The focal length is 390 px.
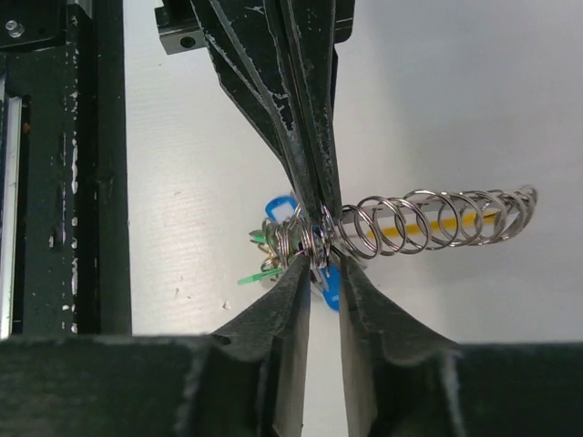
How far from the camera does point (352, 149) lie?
30.4 centimetres

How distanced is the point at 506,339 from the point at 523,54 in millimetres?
228

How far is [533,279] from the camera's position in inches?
10.29

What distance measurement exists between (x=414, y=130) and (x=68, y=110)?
28.7 cm

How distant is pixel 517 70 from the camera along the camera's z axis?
0.30 m

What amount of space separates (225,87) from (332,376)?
19.9 cm

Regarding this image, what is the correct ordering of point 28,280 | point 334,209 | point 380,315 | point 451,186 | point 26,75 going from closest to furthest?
1. point 380,315
2. point 334,209
3. point 451,186
4. point 28,280
5. point 26,75

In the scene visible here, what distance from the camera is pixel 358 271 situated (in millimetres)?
122

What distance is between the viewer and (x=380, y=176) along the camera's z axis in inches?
11.63

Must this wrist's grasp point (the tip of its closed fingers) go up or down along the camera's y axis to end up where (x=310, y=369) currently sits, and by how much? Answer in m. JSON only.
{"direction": "down", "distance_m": 0.086}

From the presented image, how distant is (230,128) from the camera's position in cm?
32.3

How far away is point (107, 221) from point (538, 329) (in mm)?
336

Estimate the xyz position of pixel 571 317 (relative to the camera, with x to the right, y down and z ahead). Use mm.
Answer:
(194, 69, 252)

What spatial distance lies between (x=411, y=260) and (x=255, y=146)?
150 millimetres

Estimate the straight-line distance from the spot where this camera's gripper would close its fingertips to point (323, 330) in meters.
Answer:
0.14

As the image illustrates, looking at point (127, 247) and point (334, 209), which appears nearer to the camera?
point (334, 209)

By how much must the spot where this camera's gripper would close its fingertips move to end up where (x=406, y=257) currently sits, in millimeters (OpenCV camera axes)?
(71, 11, 129)

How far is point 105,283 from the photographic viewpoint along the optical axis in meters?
0.32

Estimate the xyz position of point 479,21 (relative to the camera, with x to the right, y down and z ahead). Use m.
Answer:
(0.159, -0.167, 0.316)

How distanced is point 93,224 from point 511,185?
329mm

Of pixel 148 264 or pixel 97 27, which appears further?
pixel 97 27

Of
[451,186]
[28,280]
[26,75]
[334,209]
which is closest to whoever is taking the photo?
[334,209]

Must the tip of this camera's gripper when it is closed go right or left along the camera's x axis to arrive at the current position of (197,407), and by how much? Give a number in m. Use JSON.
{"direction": "left", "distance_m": 0.020}

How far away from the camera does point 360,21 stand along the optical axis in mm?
331

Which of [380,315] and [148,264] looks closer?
[380,315]

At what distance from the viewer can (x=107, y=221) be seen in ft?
1.08

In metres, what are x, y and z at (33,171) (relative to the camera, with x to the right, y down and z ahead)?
(-0.208, -0.038, 0.336)
